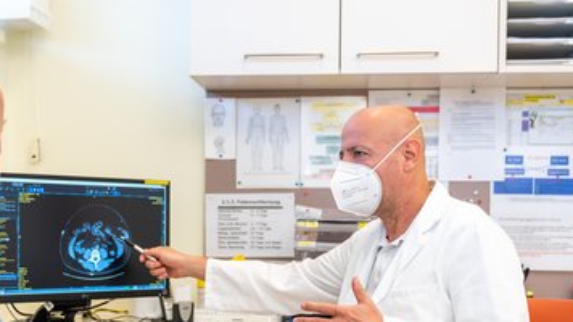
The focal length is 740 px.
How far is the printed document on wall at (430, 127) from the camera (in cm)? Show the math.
Edges: (431, 89), (431, 178)
Actual span ≈ 30.0 cm
Span in pixels = 178 - 89 = 89 px
Distance from the camera = focal length · actual span / span in pixels = 740 · 30.0 / 89 = 249.4 cm
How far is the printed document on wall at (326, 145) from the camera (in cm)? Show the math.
Edges: (327, 96), (327, 187)
Actual span ≈ 31.7 cm
Span in pixels = 187 - 96 = 91 px
Distance from the camera = focal length · actual span / span in pixels = 740 · 31.7 / 91 = 257.8 cm
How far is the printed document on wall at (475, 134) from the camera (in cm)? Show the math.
Edges: (471, 89), (471, 180)
Actual span ≈ 31.0 cm
Span in pixels = 180 - 89 = 91 px
Distance from the camera = focal length · actual span / span in pixels = 740 · 31.0 / 91 = 252.1 cm
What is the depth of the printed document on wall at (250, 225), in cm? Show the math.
Edges: (204, 225), (295, 225)
Actual span ≈ 31.8 cm
Span in pixels = 295 - 204 = 91 px
Distance from the camera = focal length · actual span / span in pixels = 740 · 31.8 / 91 = 258.6 cm
